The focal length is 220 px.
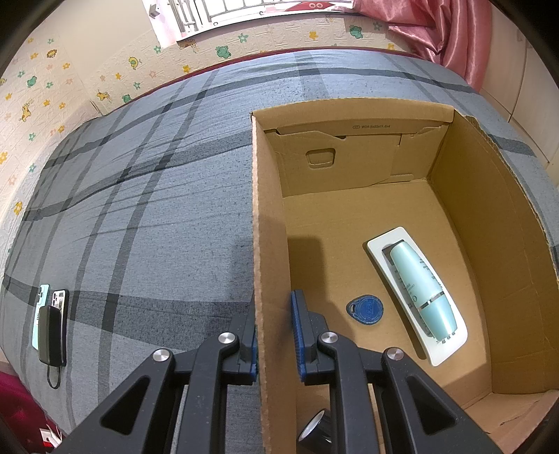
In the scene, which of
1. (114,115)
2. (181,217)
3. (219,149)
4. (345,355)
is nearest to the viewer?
(345,355)

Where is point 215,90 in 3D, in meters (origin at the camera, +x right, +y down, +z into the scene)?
(-0.167, -0.422, 0.474)

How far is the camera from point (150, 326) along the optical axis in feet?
0.66

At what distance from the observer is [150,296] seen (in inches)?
8.61

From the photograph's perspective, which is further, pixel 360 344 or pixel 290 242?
pixel 290 242

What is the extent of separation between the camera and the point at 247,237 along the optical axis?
236 mm

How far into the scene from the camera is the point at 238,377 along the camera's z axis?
0.07 metres

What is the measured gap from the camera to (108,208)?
1.061 feet

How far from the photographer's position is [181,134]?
1.295ft

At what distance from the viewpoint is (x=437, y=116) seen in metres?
0.14

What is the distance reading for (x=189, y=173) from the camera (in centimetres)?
31.9

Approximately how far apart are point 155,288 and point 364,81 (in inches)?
23.80

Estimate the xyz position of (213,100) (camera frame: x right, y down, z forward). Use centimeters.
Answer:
(-15.8, -35.9, 44.5)

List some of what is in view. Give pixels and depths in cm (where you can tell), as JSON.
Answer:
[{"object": "white remote", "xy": [379, 247], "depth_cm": 18.5}, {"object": "pale teal bottle", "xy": [420, 291], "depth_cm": 13.1}, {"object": "blue key fob", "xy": [365, 309], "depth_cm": 17.1}, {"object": "black cylinder", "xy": [315, 432]}, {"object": "black power bank", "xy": [53, 335]}]

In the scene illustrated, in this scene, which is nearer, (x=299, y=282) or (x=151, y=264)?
(x=299, y=282)

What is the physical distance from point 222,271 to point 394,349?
0.610ft

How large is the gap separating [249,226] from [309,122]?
13.0 cm

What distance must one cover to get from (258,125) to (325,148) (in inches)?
2.85
